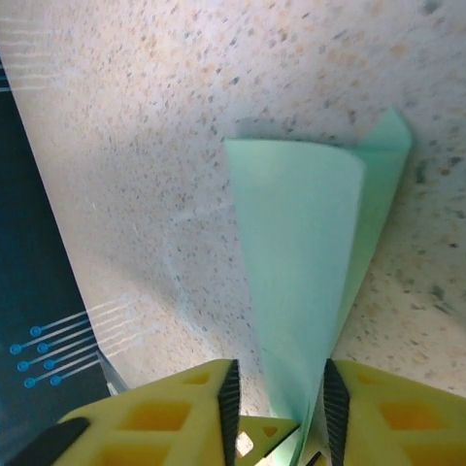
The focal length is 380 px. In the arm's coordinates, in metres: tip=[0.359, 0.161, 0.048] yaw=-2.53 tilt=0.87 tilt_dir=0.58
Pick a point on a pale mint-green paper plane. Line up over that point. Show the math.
Pale mint-green paper plane: pixel (300, 252)
Going straight down, the gripper lands at: (385, 310)
Gap right in the image ≈ -0.034 m
Gap up in the image ≈ 0.008 m
Image right, in the arm's axes = (cos(yaw), sin(yaw)) = (cos(-2.53), sin(-2.53)) = (-0.819, -0.574)
Image up, in the arm's axes = (-sin(yaw), cos(yaw)) = (0.574, -0.819)
Move = gap right × image right + gap up × image up = -0.034 × (-0.819, -0.574) + 0.008 × (0.574, -0.819) = (0.032, 0.013) m
Goal = tip + move = (0.359, 0.161) + (0.032, 0.013) = (0.391, 0.174) m
Length of the move = √(0.032² + 0.013²) = 0.035 m
Lined up before moving (within 0.02 m)? 0.035 ≥ 0.02, so no
